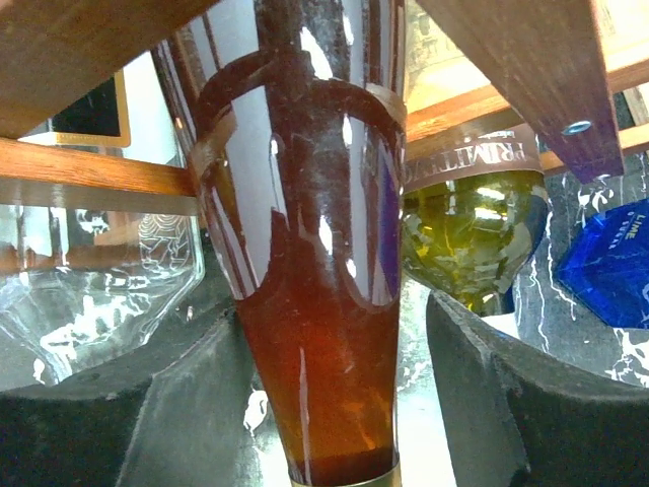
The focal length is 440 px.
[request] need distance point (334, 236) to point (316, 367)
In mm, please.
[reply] 31
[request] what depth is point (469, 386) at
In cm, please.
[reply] 9.6
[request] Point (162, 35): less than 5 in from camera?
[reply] Yep
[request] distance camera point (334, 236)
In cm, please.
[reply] 9.7
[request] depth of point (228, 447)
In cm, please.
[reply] 11.5
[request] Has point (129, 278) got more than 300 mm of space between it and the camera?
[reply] Nope
